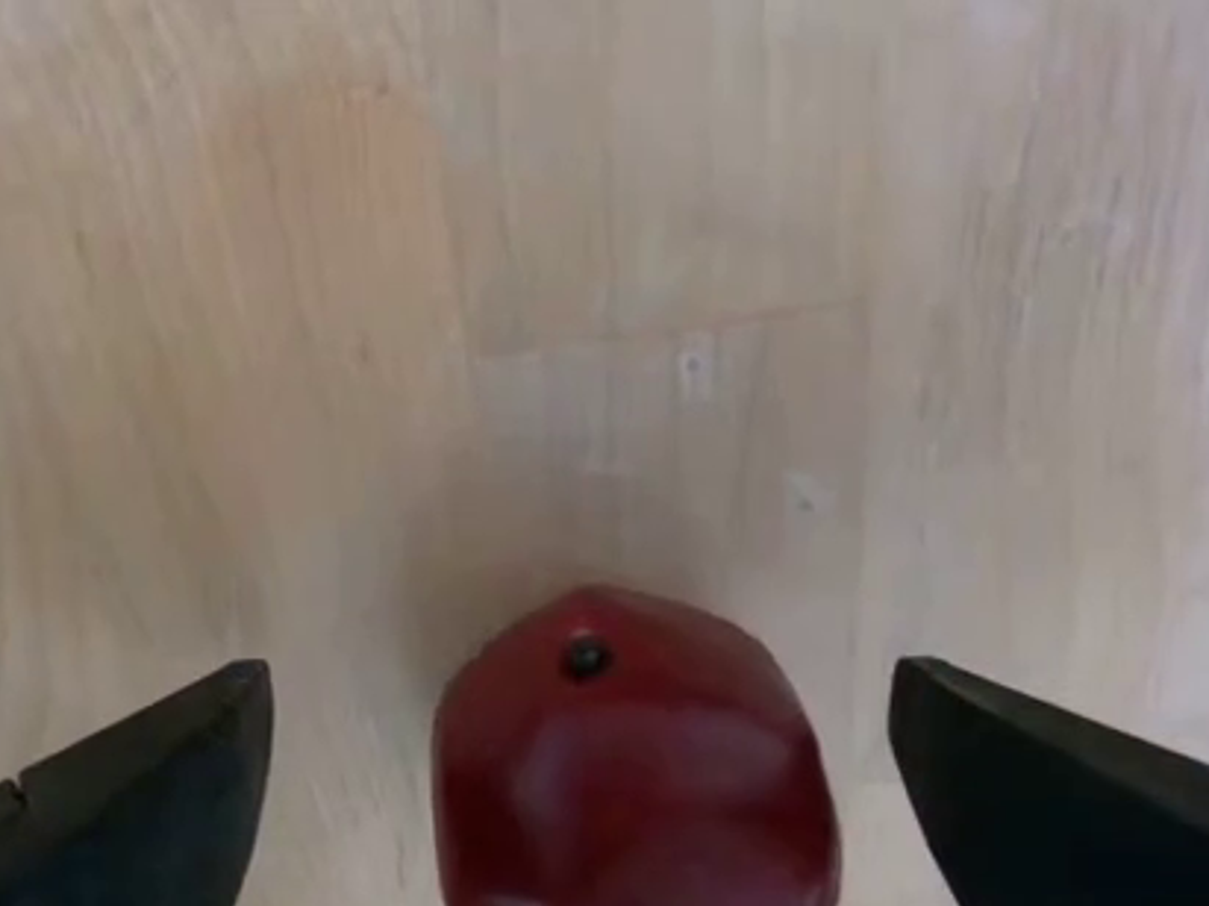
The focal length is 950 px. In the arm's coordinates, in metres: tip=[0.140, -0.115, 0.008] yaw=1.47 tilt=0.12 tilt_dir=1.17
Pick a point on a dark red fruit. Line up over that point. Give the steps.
Dark red fruit: pixel (636, 810)
Where the gripper would land: (579, 696)
Error right in the image ≈ 0.003 m
Error up in the image ≈ -0.004 m
Image right, in the arm's axes = (cos(yaw), sin(yaw)) = (cos(1.47), sin(1.47)) = (0.101, 0.995)
Image up, in the arm's axes = (-sin(yaw), cos(yaw)) = (-0.995, 0.101)
Move = error right × image right + error up × image up = 0.003 × (0.101, 0.995) + (-0.004) × (-0.995, 0.101) = (0.004, 0.003) m
Target = tip + move = (0.140, -0.115) + (0.004, 0.003) = (0.144, -0.112) m
Length of the move = √(0.004² + 0.003²) = 0.005 m
Already lined up (within 0.02 m)? 0.005 < 0.02, so yes
